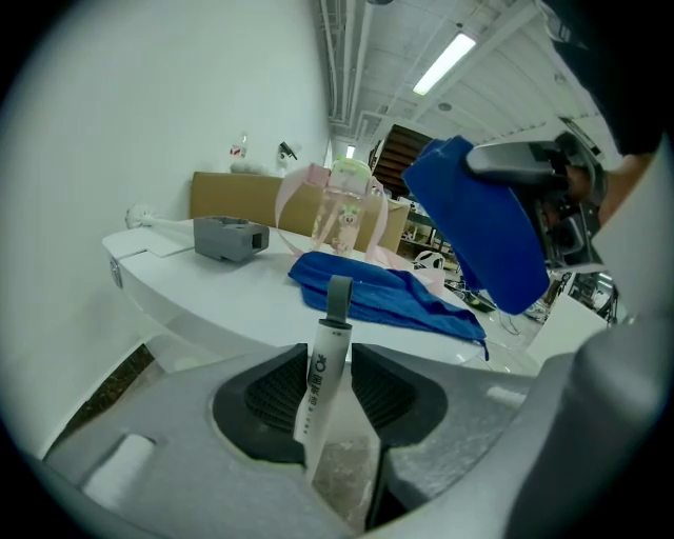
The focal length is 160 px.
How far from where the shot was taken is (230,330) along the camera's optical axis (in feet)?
0.340

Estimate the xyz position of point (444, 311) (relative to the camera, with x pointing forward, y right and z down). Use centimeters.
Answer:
(19.4, 16.1, 6.2)

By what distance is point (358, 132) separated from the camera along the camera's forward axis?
10.232ft

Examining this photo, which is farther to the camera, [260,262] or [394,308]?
[260,262]

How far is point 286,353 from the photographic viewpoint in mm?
83

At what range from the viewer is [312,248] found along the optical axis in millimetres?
285

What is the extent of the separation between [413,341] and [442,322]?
0.221ft

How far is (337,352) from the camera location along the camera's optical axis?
0.291 feet

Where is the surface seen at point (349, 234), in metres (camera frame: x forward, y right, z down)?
(0.265, 0.030, -0.056)

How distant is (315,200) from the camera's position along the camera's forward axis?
1.582 ft

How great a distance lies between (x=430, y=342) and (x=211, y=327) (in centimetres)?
20.6

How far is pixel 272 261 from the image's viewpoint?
237 mm

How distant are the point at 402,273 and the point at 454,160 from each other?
0.204 meters

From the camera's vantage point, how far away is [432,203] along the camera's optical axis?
10.9 cm

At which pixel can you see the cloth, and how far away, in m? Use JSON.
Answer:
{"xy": [475, 227], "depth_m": 0.100}

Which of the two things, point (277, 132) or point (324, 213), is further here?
point (277, 132)

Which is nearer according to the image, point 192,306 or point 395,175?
point 192,306

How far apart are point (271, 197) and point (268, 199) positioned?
0.013m
